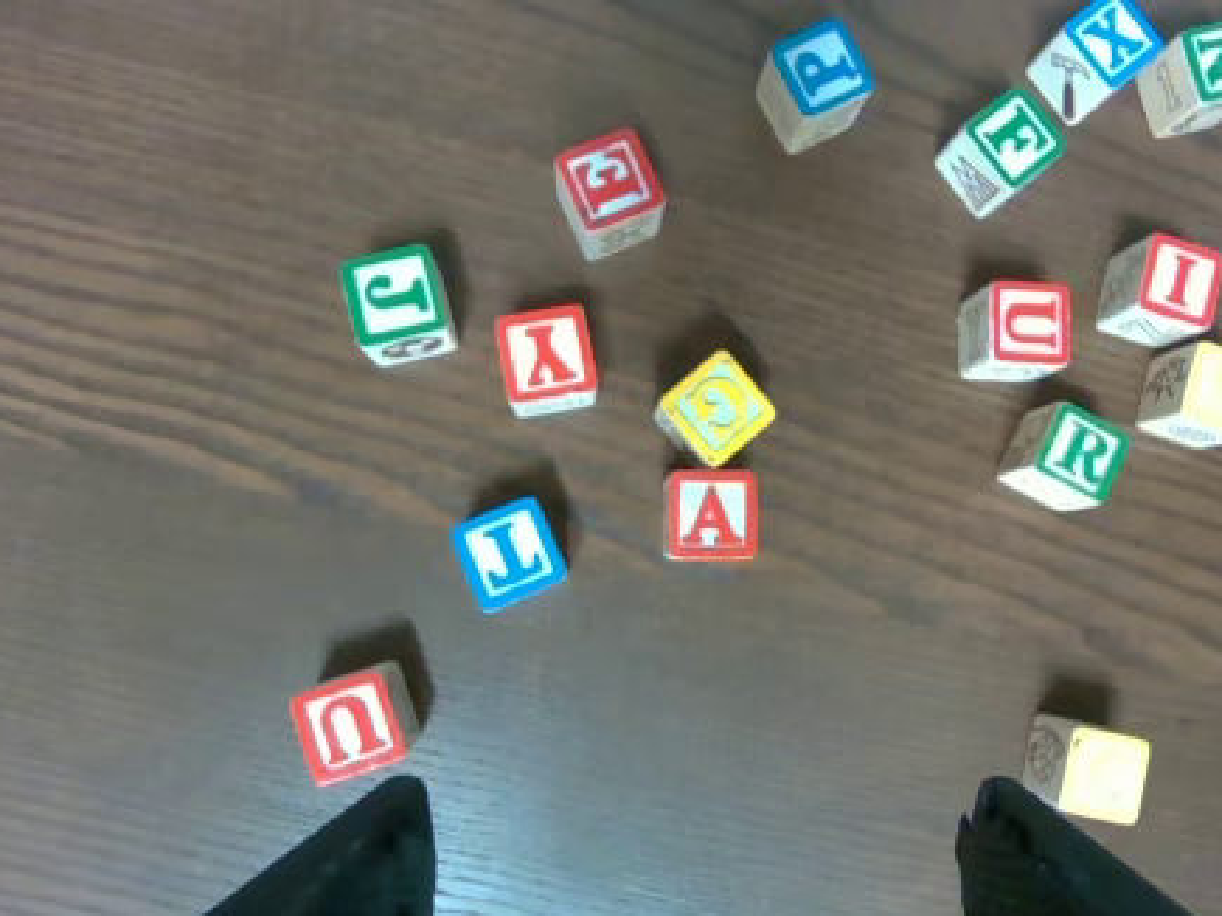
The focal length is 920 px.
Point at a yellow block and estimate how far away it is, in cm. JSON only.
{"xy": [720, 411], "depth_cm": 31.2}
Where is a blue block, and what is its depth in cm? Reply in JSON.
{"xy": [507, 549], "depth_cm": 30.1}
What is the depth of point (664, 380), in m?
0.34
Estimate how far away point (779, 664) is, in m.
0.34
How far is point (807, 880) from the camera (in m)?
0.34
